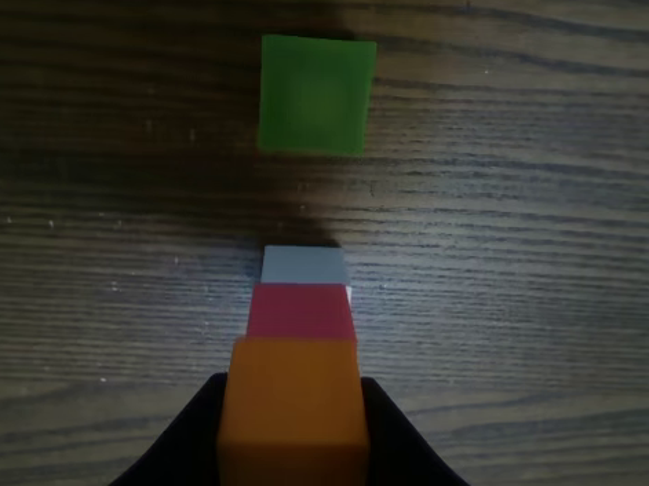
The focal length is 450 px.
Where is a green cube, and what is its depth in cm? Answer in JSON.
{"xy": [317, 92], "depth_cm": 10.5}
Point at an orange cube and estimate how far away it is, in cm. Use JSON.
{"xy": [292, 406], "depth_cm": 7.9}
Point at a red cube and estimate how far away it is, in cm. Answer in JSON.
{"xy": [299, 314], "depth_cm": 11.0}
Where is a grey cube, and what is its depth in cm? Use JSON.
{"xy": [306, 263], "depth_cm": 13.7}
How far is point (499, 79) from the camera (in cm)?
12.7
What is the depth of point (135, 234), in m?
0.146
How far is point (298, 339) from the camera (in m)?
0.094
